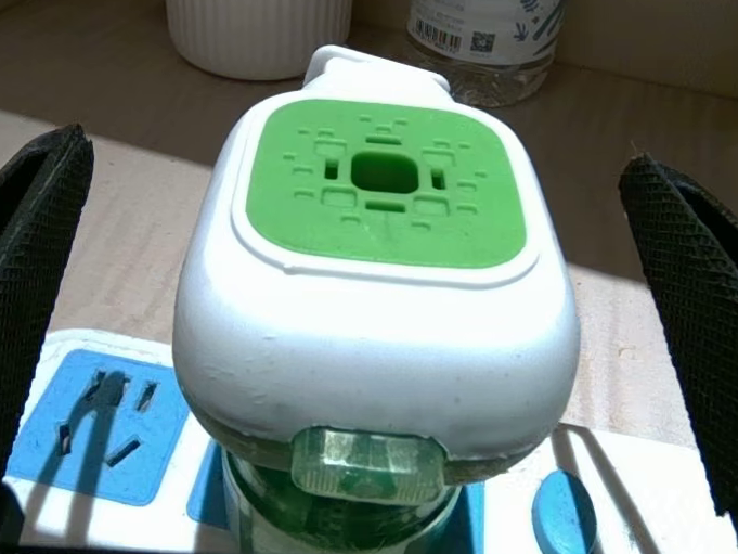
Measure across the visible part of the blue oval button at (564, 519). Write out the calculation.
True size: about 1.2 cm
Opposite edges: (532, 519), (595, 519)
Size in pixels = 595 - 532 = 63 px
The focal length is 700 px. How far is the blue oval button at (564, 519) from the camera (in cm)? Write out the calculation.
Depth = focal length * true size / size in pixels = 700 * 1.2 / 63 = 13.3 cm
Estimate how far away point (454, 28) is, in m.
0.297
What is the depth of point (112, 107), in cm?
30.9
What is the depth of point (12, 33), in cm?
35.9
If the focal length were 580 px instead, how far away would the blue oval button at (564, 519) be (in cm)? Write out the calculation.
Depth = focal length * true size / size in pixels = 580 * 1.2 / 63 = 11.0 cm
